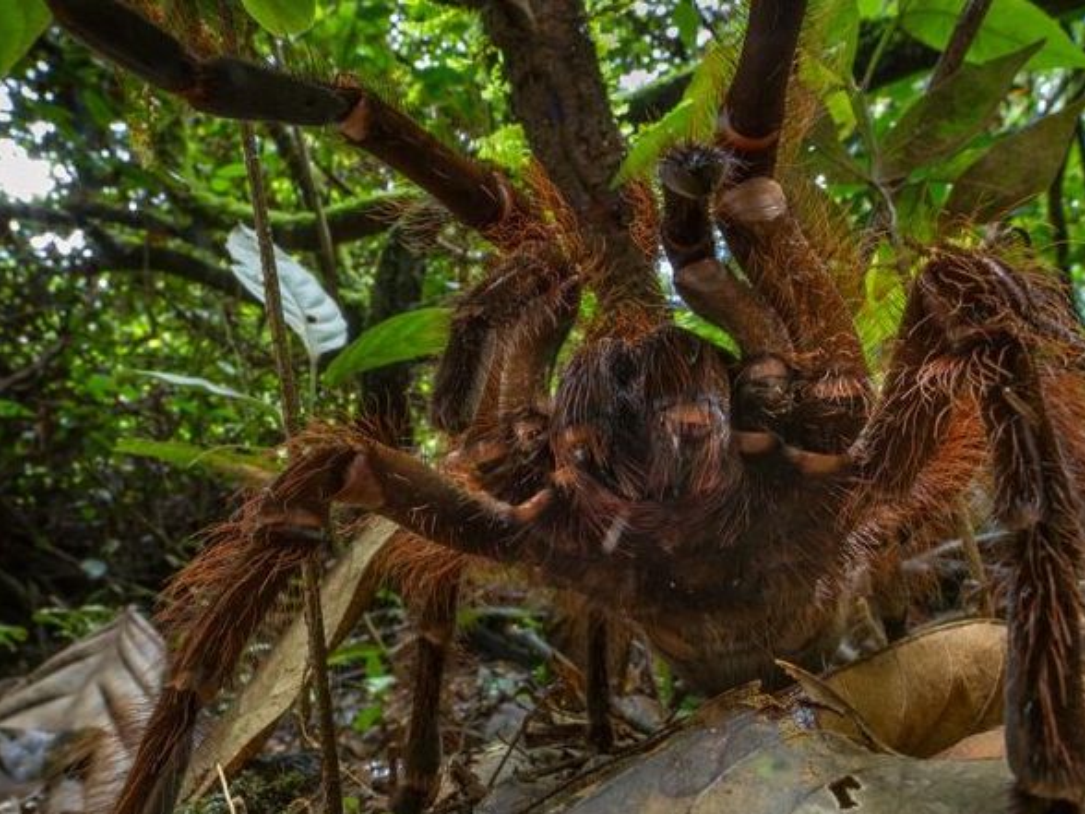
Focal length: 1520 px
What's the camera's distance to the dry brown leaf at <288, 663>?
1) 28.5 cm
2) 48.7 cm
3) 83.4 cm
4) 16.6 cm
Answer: 2
